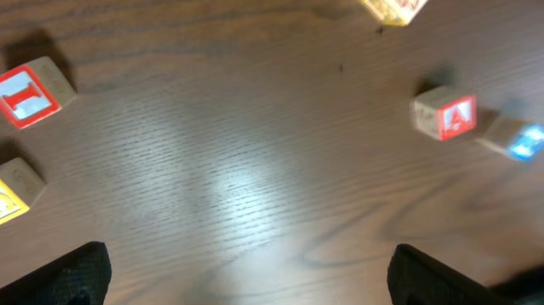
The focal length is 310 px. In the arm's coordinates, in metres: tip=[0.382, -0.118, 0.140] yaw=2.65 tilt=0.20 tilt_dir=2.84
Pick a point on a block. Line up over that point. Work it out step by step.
Block: pixel (31, 93)
Going straight down, the gripper lands at: (206, 116)
Gap right in the image: about -0.100 m
Gap up in the image: about 0.030 m
Image right, in the arm's axes = (cos(yaw), sin(yaw)) = (cos(2.65), sin(2.65)) = (-0.882, 0.472)
Image up, in the arm's axes = (-sin(yaw), cos(yaw)) = (-0.472, -0.882)
Move = gap right * image right + gap up * image up = -0.100 * (-0.882, 0.472) + 0.030 * (-0.472, -0.882) = (0.074, -0.074) m
Target = tip + move = (0.382, -0.118) + (0.074, -0.074) = (0.456, -0.192) m
Distance to move = sqrt(0.074^2 + (-0.074)^2) = 0.105 m
Lined up before moving (within 0.02 m)? 0.105 >= 0.02, so no
